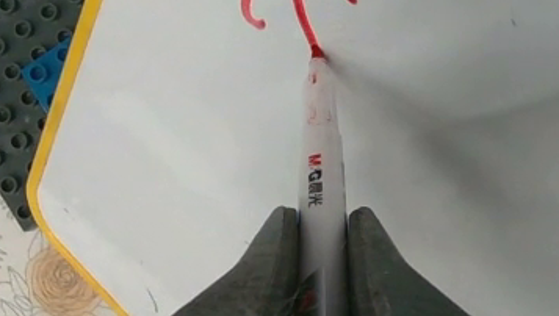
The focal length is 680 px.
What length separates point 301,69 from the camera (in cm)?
19.2

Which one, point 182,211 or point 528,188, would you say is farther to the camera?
point 182,211

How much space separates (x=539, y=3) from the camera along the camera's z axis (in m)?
0.142

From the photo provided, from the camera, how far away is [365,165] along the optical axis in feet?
0.638

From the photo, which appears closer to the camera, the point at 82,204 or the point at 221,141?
the point at 221,141

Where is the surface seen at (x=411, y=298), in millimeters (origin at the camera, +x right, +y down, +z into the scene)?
(18, 19, 93)

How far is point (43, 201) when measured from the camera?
318mm

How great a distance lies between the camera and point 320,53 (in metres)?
0.183

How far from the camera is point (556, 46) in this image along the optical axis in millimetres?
145

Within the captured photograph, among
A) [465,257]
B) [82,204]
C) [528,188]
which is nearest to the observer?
[528,188]

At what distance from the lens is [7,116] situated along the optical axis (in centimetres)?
35.7

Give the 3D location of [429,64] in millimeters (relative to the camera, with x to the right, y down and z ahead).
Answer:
(38, -23, 167)

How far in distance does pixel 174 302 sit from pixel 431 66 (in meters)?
0.174

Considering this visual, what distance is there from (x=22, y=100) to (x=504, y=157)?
0.266 metres

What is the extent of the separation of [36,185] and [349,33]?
19.6 cm

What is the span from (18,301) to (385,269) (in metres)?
0.303

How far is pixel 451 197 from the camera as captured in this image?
182 mm

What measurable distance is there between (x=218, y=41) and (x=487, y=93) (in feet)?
0.277

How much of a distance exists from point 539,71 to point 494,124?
0.062 feet

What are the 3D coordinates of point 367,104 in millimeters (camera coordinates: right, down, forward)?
(24, -15, 184)

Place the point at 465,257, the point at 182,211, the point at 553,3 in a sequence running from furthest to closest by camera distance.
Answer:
1. the point at 182,211
2. the point at 465,257
3. the point at 553,3

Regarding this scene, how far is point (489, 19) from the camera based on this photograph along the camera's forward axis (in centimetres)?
15.1
